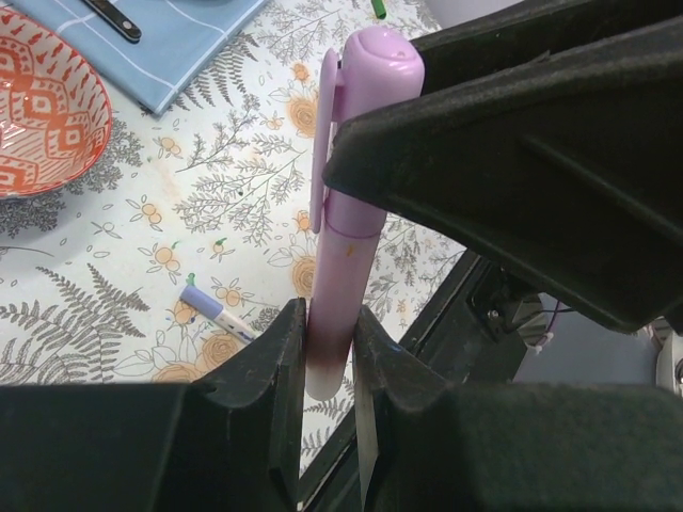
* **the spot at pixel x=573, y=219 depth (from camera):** 9cm.
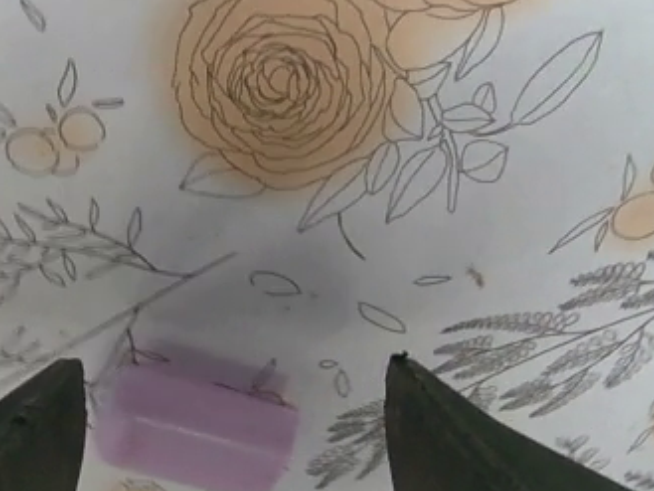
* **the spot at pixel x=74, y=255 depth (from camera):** 15cm.
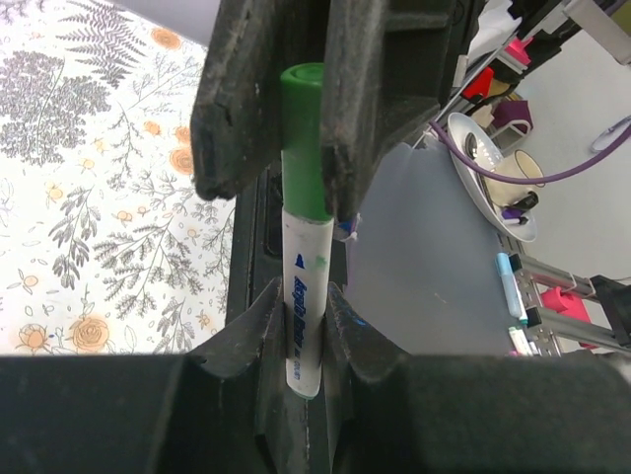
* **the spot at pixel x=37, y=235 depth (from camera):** 33cm.
